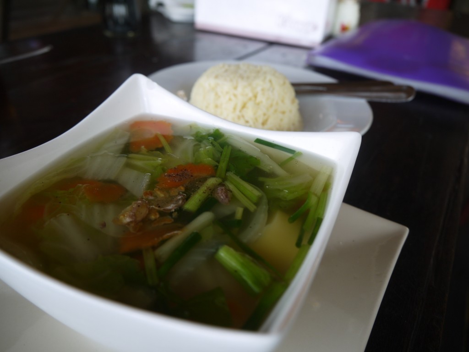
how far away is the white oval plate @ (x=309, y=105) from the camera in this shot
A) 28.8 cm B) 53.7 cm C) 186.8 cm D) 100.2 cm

B

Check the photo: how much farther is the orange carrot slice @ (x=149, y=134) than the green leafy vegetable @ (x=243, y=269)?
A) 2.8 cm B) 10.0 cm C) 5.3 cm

B

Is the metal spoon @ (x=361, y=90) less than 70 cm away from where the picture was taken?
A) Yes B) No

A

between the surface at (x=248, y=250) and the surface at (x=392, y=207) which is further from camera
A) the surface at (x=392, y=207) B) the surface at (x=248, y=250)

A

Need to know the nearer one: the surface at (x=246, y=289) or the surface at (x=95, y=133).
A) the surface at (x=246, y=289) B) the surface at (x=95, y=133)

A

